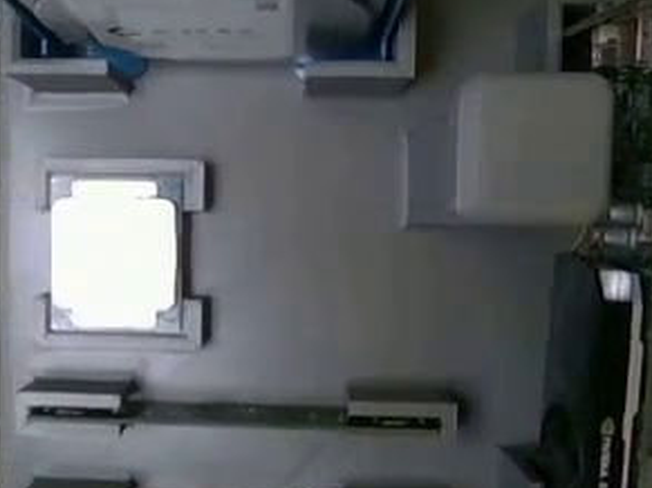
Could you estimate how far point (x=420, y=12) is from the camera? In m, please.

0.308

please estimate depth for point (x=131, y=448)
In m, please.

0.306

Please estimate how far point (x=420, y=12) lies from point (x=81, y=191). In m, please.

0.130

